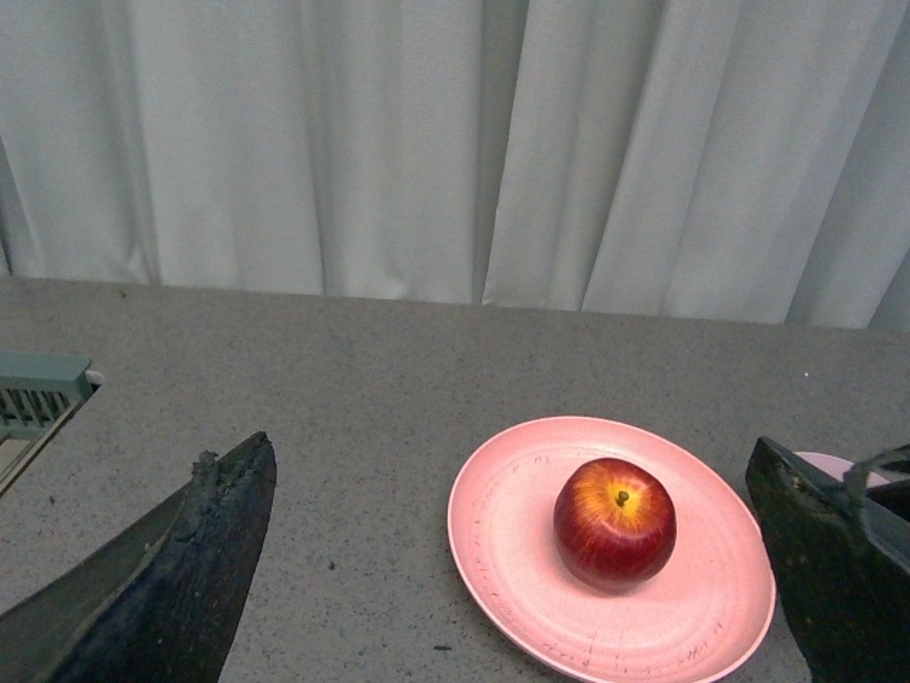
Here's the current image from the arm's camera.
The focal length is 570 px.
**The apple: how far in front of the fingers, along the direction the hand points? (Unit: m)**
Along the tool axis, the apple sits beyond the tool tip by 0.174 meters.

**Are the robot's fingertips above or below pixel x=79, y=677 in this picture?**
In the picture, the robot's fingertips are above pixel x=79, y=677.

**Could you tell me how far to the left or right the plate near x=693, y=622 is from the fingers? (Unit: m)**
The sideways correction needed to align the end effector with the plate near x=693, y=622 is 0.146 meters right.

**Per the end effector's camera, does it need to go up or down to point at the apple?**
In the gripper's camera frame, the direction toward the apple is down.

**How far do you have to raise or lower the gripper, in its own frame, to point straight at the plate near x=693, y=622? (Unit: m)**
The up/down move of the end effector in its own frame that lines it up with the plate near x=693, y=622 is 0.271 meters down.

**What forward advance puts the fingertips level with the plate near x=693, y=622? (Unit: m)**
Measured along the approach axis, the fingertips are short of the plate near x=693, y=622 by 0.150 meters.

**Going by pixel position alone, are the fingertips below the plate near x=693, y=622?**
No.

